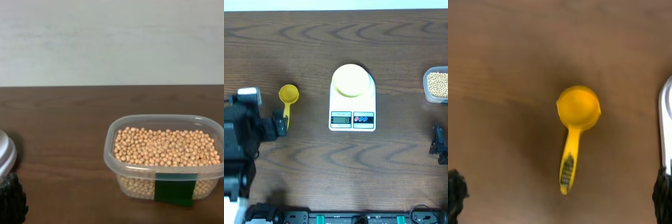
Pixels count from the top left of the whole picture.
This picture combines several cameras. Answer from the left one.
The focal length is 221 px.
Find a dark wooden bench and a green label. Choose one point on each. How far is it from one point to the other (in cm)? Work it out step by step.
Dark wooden bench: at (49, 114), depth ≈ 49.1 cm
Green label: at (175, 189), depth ≈ 26.6 cm
Difference in the image plane ≈ 25.3 cm
Depth difference = 49.1 − 26.6 = 22.5 cm
Straight-line distance = √(difference in the image plane² + depth difference²) = √(25.3² + 22.5²) = 33.9 cm
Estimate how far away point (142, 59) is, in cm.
58.7
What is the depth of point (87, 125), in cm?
44.7
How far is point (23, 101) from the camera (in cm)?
55.1
